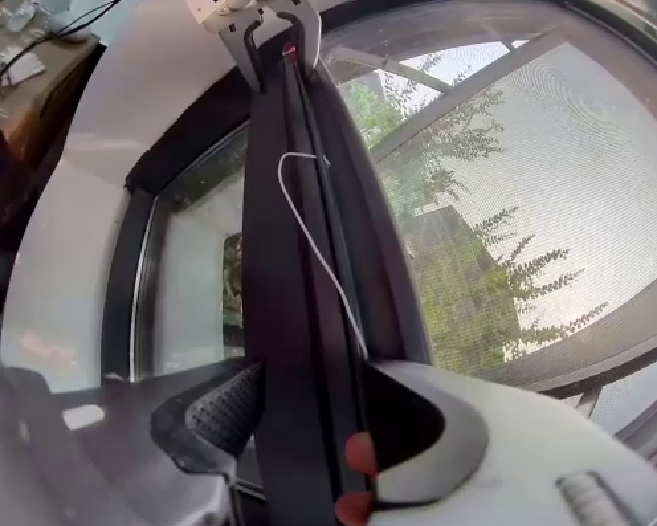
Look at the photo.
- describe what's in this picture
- A wrist-camera view of a dark window frame with a thin white cord along it, a mesh screen with green foliage and a building behind it on the right, gripper jaws at the bottom and a couple of fingertips showing between them.
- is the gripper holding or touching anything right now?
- It looks like the jaws are closed around or right up against the dark upright frame, though actual contact is hard to confirm from this view.
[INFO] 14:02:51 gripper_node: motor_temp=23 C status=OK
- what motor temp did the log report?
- The log reported a motor temp of 23 C.
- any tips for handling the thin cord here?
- Pinch it lightly near its free end and pull slowly so it doesn't snag on the dark frame.
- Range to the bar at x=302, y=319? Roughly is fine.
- Approximately 12cm
